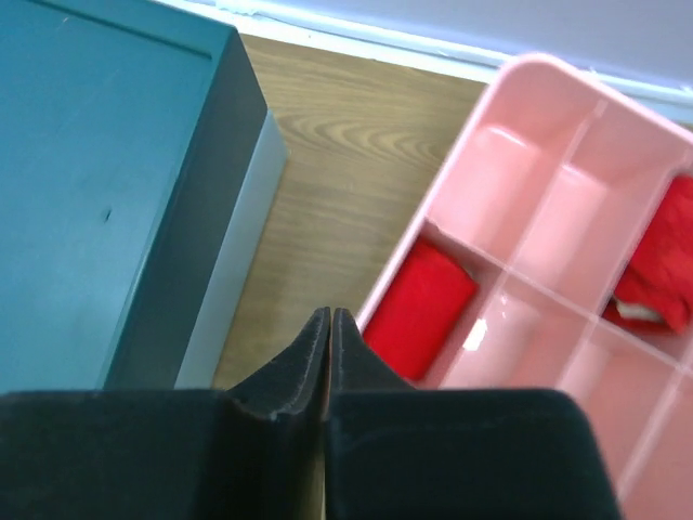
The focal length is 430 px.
### What's farther from the viewpoint: the surface at column 88, row 231 or the surface at column 373, row 299? Answer in a sentence.
For the surface at column 88, row 231 versus the surface at column 373, row 299, the deeper object is the surface at column 373, row 299.

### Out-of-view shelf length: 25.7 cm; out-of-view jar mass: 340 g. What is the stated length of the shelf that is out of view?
25.7 cm

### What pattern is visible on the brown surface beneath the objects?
The brown surface has a wood-grain pattern with curved lines.

### How far into the scene is the pink divided tray at pixel column 541, row 108, counting from the camera in cm? Answer in a sentence.
The distance between the lens and the pink divided tray at pixel column 541, row 108 is 28.6 cm.

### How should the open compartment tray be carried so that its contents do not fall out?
Keep it level and upright.

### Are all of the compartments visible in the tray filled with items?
No, several of the visible compartments are empty.

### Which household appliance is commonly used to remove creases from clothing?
An iron.

### I'd like the distance from the camera to the surface at column 435, row 230. In cm, please. Answer in a sentence.
From where the picture was taken, the surface at column 435, row 230 is about 25.5 cm away.

### Estimate how far from the lens the surface at column 391, row 254 is. In cm, please. Answer in a sentence.
The camera depth at the surface at column 391, row 254 is 31.8 cm.

